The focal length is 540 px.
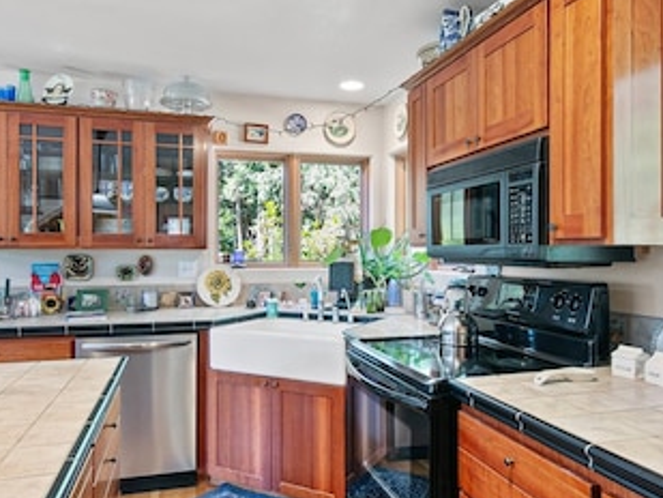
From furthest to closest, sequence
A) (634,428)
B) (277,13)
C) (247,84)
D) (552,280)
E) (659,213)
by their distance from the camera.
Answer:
(247,84), (277,13), (552,280), (659,213), (634,428)

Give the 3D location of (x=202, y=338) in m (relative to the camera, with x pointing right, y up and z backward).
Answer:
(-0.72, -0.50, -3.03)

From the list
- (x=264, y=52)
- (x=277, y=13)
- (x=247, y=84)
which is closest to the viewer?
(x=277, y=13)

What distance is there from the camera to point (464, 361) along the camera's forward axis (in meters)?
1.91

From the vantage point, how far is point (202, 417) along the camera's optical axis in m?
3.02

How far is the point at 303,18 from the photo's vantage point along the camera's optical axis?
2.57 m

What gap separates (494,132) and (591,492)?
1.26 meters

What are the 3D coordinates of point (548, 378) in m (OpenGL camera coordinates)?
(0.61, -0.37, -1.51)

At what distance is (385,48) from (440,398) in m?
2.03

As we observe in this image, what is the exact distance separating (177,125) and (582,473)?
9.70 ft

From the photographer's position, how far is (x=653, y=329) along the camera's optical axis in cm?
176

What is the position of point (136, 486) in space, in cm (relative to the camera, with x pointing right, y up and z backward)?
(-106, -129, -291)

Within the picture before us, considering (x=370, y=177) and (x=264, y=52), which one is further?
(x=370, y=177)

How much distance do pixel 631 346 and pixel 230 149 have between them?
9.07ft

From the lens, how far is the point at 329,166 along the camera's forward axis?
3.98 m

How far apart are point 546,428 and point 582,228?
2.04ft

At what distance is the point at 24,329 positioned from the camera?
2781 mm

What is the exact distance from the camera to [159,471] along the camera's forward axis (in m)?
2.93

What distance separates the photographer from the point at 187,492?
2914mm

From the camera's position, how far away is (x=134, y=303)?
11.3 feet

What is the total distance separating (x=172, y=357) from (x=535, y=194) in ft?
6.87

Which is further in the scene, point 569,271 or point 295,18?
point 295,18

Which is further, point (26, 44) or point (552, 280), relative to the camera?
point (26, 44)
